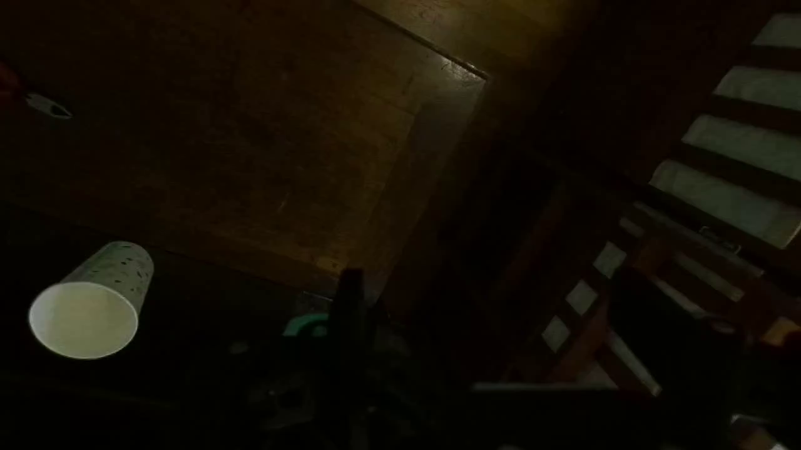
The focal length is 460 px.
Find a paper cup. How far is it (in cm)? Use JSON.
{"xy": [84, 310], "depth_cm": 47.8}
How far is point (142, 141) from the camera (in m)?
0.48
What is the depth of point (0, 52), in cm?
42.8
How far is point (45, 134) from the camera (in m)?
0.46
